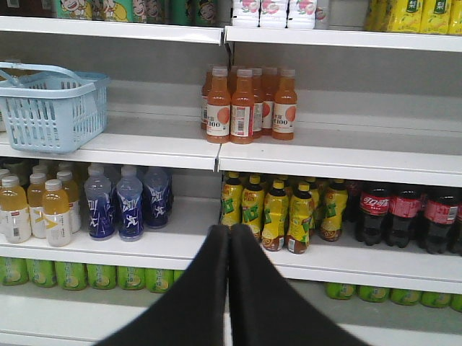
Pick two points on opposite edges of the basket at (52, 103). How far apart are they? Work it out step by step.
Physical span ≈ 20.0 cm
Opposite edges: (49, 152), (55, 66)
Span in pixels = sqrt((55 - 49)^2 + (152 - 66)^2) = 86 px
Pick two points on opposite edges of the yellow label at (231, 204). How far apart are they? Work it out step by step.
Physical span ≈ 5.6 cm
Opposite edges: (222, 204), (240, 205)
Span in pixels = sqrt((240 - 222)^2 + (205 - 204)^2) = 18 px
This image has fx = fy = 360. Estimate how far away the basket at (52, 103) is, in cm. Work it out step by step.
Distance from the camera = focal length * physical span / span in pixels = 360 * 20.0 / 86 = 83.7 cm
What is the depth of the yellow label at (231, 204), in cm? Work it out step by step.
Distance from the camera = focal length * physical span / span in pixels = 360 * 5.6 / 18 = 112.0 cm
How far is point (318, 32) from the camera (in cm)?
74.3
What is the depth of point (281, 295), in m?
0.076
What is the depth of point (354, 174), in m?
0.854
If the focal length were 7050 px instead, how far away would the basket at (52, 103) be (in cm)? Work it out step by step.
Distance from the camera = focal length * physical span / span in pixels = 7050 * 20.0 / 86 = 1639.5 cm
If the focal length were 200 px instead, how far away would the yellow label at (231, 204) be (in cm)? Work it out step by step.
Distance from the camera = focal length * physical span / span in pixels = 200 * 5.6 / 18 = 62.2 cm
